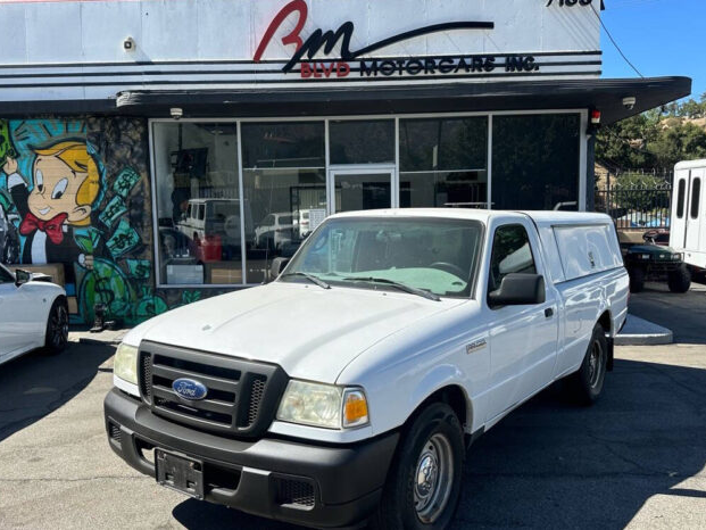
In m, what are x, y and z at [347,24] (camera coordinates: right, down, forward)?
(-0.09, -3.87, 9.83)

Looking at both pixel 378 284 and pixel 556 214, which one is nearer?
pixel 378 284

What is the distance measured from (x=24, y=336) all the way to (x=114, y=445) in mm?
4272

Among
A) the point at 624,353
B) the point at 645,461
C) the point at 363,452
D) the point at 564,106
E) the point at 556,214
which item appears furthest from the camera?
the point at 564,106

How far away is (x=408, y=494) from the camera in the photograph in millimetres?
3083

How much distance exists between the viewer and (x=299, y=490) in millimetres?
2812

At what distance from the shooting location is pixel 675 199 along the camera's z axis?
1549 centimetres

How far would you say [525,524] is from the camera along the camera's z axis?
3658mm

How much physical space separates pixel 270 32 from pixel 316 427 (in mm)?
8375

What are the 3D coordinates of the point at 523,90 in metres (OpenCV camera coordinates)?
(2.39, -2.45, 8.61)

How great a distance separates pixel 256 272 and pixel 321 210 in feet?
5.00

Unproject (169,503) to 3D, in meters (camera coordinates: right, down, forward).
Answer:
(-1.17, 1.52, 3.88)

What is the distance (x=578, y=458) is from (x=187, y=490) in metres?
3.03

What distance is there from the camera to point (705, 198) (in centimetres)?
1427

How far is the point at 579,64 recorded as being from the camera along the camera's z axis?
9.84 metres

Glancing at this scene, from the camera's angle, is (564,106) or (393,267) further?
(564,106)

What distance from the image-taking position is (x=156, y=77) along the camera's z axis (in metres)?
9.86

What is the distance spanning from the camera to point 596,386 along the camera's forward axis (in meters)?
5.99

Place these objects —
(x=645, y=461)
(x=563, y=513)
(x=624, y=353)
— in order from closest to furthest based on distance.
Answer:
(x=563, y=513) < (x=645, y=461) < (x=624, y=353)

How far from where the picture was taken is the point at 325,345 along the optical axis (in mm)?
3095

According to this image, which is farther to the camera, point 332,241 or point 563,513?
point 332,241

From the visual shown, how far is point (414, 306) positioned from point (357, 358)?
0.86 metres

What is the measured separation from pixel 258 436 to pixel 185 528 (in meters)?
1.10
